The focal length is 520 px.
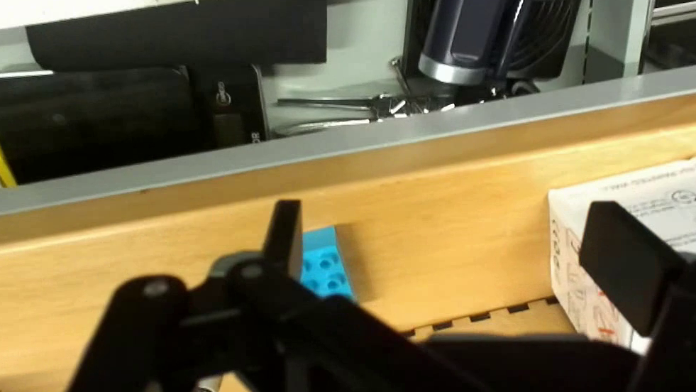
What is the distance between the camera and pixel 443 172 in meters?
0.30

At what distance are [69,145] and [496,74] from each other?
0.32 metres

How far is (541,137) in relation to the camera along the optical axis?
1.045 feet

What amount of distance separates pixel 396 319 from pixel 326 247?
9.9cm

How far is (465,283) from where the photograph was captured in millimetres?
355

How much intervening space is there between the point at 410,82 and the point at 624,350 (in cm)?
33.6

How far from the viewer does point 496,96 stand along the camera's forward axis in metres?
0.38

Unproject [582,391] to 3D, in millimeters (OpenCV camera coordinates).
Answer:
(37, 31, 83)

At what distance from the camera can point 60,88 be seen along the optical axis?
381 mm

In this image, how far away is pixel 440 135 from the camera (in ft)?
1.10

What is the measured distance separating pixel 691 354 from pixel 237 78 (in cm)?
35.3

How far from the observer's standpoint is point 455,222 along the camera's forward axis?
323 mm

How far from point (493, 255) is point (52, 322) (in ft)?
0.94

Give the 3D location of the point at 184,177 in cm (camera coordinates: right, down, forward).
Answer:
(-10.7, -1.2, 34.1)

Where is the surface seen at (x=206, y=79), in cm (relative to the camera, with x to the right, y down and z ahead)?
(-10.5, -8.7, 38.7)

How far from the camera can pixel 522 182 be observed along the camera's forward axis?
1.026 feet

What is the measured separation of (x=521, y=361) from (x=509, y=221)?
0.25 metres

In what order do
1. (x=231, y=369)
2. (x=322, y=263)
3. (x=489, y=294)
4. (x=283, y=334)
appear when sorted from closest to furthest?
(x=283, y=334) → (x=231, y=369) → (x=322, y=263) → (x=489, y=294)

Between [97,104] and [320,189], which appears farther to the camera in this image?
[97,104]

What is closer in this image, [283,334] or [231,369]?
[283,334]

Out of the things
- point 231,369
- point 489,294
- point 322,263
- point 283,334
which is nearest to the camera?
point 283,334

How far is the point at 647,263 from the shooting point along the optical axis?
0.422 feet

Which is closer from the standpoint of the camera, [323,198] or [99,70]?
[323,198]
